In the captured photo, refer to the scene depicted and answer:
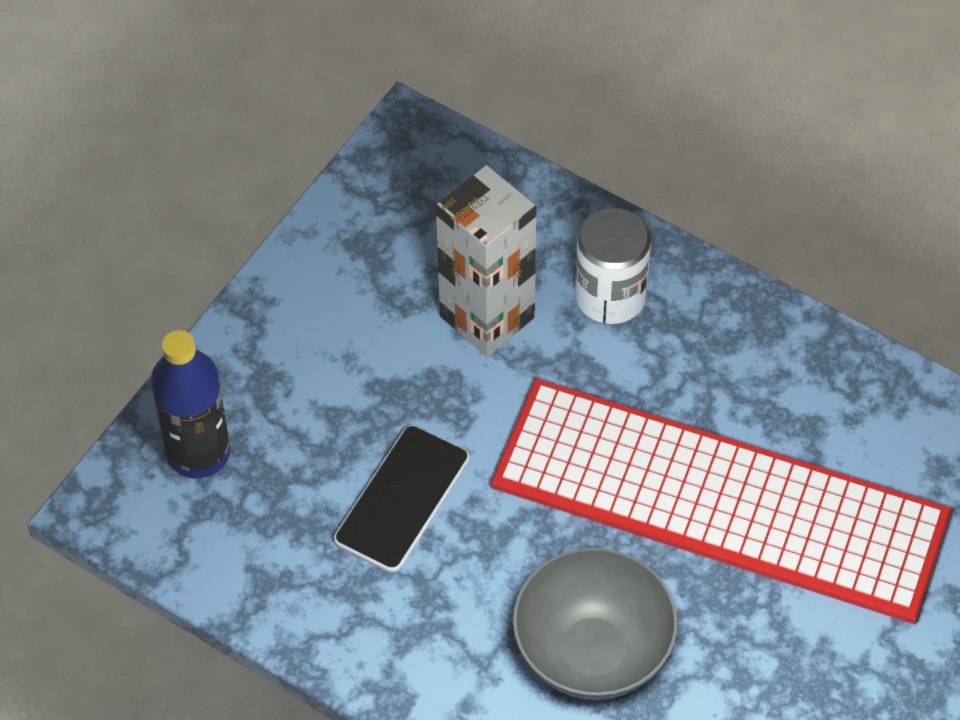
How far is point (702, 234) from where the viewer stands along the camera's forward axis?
367.3 cm

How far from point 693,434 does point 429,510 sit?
274 millimetres

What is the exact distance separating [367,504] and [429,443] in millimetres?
92

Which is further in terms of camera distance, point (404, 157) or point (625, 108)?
point (625, 108)

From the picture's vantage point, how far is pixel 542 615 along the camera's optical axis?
8.726 feet

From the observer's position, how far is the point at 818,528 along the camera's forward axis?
8.887 feet

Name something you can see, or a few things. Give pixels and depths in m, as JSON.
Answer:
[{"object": "box", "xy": [486, 260], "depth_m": 2.684}, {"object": "bowl", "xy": [595, 623], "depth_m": 2.671}]

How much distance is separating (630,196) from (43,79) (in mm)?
825

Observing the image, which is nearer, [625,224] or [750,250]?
[625,224]

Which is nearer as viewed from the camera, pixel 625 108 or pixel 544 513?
pixel 544 513

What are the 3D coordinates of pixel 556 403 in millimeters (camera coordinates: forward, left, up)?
(2786, -77, -44)

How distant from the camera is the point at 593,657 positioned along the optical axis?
2652 mm

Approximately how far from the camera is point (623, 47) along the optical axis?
3838 mm

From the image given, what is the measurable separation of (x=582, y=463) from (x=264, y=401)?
1.085 feet

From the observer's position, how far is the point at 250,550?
8.925ft

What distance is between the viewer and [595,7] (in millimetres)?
3876

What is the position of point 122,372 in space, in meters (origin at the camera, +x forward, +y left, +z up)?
(3.567, 0.459, -0.016)

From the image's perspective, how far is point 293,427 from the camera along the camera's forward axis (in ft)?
9.165
